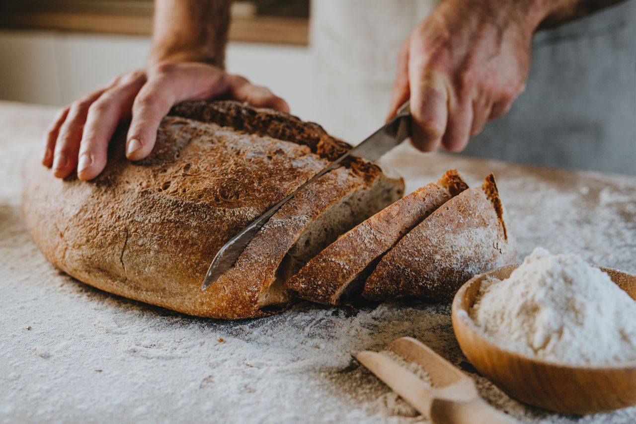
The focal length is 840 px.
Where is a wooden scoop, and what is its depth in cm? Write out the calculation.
Pixel: (440, 389)
Edges: (361, 351), (516, 421)
Span in pixels = sqrt((516 - 361)**2 + (421 - 351)**2) = 170 px
Actual span ~ 9.0 cm
Depth = focal length * actual span / span in pixels = 840 * 9.0 / 170 = 44.5 cm
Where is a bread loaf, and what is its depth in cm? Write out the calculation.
Pixel: (203, 209)
Edges: (33, 237), (399, 181)
Span in pixels = sqrt((399 - 33)**2 + (237 - 181)**2) = 370 px
Actual span ~ 24.4 cm
Depth = focal length * actual span / span in pixels = 840 * 24.4 / 370 = 55.4 cm
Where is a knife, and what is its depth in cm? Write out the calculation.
Pixel: (361, 150)
Edges: (201, 288), (409, 116)
Span in pixels = sqrt((409 - 201)**2 + (288 - 116)**2) = 270 px
Actual span ~ 19.0 cm
Depth = focal length * actual span / span in pixels = 840 * 19.0 / 270 = 59.1 cm
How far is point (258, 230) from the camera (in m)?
0.522
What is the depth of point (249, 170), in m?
0.551
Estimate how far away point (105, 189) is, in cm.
57.2
